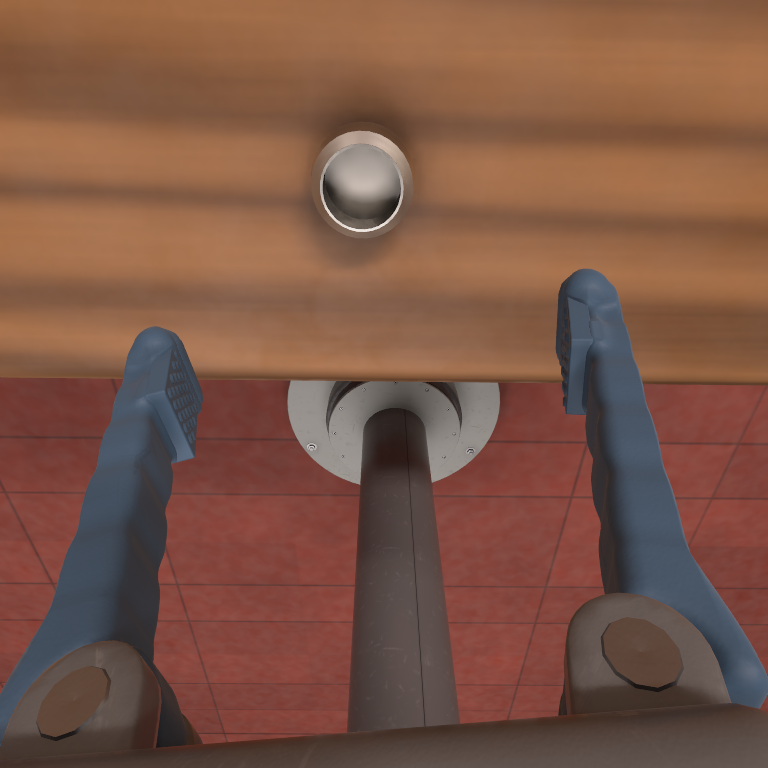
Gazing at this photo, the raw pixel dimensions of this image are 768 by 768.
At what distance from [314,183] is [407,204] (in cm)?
4.1

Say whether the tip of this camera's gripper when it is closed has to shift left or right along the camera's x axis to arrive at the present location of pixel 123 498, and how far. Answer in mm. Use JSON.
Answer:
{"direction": "left", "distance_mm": 51}

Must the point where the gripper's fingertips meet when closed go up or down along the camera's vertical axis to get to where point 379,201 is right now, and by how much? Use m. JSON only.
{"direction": "up", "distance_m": 0.071}

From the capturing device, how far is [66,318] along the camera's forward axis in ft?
0.91

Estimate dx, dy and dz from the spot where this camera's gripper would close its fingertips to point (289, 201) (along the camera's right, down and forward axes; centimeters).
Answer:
(-4.1, -7.3, 6.9)

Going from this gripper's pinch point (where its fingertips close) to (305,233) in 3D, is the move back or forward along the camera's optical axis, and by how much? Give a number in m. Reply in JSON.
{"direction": "forward", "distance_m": 0.077}

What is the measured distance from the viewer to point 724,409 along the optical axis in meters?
1.35

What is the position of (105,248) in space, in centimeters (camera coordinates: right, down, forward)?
(-14.1, -6.9, 25.7)

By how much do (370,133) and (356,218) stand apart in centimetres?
4.3

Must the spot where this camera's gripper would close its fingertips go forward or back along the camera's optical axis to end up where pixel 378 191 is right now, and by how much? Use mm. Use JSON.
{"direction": "forward", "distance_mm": 63}

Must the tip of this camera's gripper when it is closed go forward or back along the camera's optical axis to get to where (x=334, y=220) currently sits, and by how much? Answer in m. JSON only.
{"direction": "forward", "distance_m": 0.048}

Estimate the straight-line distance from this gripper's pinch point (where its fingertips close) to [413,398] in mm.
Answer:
985

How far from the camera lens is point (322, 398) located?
1.27 m

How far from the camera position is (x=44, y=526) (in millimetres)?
1575

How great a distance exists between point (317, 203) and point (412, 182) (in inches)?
1.68

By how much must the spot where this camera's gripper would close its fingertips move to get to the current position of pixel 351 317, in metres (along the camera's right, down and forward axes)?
(-0.013, -0.021, 0.101)

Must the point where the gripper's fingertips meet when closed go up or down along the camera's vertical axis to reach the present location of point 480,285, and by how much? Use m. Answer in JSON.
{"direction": "up", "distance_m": 0.036}

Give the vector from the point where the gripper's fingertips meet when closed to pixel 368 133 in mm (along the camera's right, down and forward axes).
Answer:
(-2, -88, 34)

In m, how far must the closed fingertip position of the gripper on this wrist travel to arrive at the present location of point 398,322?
0.10

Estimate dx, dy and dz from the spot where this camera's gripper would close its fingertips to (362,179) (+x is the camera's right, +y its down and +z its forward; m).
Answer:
(-0.005, -0.080, 0.060)
